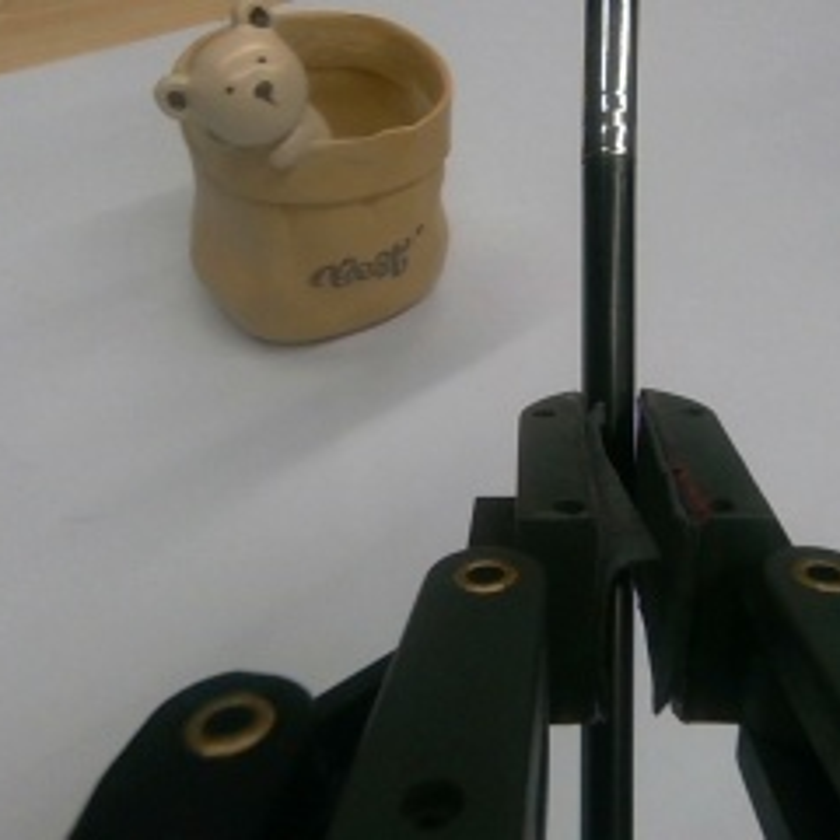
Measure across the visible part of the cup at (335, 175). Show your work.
Real size: about 7.0 cm
Edge pixels: (194, 169), (442, 180)
Size in pixels = sqrt((442 - 194)^2 + (180 - 169)^2) = 248 px
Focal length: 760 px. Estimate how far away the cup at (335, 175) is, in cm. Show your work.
Distance = focal length * real size / size in pixels = 760 * 7.0 / 248 = 21.5 cm
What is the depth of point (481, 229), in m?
0.304
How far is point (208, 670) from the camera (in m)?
0.192
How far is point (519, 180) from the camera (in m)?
0.327
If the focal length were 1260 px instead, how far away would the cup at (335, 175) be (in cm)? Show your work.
Distance = focal length * real size / size in pixels = 1260 * 7.0 / 248 = 35.6 cm
